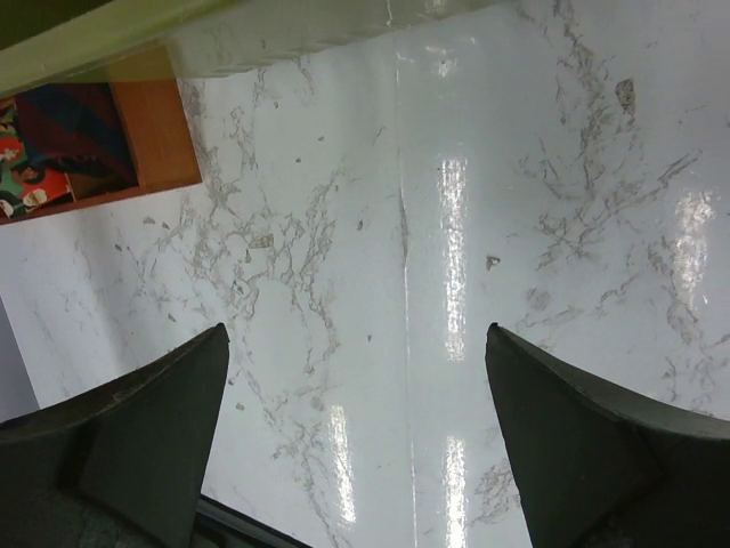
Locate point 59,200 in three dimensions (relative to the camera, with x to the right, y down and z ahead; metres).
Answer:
(-0.236, -0.058, 0.344)

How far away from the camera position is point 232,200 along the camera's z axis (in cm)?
33.1

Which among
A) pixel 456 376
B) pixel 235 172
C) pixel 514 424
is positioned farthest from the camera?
pixel 235 172

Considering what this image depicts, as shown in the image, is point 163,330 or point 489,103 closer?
point 489,103

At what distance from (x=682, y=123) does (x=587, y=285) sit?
0.08m

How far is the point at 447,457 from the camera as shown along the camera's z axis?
0.31 meters

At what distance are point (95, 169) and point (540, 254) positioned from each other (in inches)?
11.69

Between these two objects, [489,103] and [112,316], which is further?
[112,316]

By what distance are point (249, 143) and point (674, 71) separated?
0.24 m

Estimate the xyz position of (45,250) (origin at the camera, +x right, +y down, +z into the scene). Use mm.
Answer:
(-354, -27, 491)

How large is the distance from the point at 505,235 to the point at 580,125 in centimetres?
6.4

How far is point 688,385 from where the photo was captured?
22.1cm

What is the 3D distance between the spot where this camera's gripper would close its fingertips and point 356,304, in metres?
0.16

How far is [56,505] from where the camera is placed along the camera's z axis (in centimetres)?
6.5

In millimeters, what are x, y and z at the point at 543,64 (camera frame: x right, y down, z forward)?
(85, -99, 208)

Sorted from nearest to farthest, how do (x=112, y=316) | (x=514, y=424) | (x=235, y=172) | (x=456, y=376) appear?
1. (x=514, y=424)
2. (x=456, y=376)
3. (x=235, y=172)
4. (x=112, y=316)

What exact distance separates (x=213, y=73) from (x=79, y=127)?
0.10 m

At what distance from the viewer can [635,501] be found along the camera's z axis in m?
0.07

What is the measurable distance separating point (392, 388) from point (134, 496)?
0.782 feet

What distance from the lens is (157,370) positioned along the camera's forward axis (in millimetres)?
104

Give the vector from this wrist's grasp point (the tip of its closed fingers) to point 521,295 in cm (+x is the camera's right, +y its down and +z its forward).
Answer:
(9.0, -1.0, 9.9)

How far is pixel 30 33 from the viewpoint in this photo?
211mm

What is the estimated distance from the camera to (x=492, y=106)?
22.5 centimetres

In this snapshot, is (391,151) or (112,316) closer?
(391,151)

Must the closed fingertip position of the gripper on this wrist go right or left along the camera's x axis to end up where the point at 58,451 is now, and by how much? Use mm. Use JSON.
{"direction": "left", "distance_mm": 43}

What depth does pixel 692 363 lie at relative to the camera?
0.22 m

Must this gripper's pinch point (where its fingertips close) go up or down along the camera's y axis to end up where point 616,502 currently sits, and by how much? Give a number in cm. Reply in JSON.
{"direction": "down", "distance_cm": 1.7}
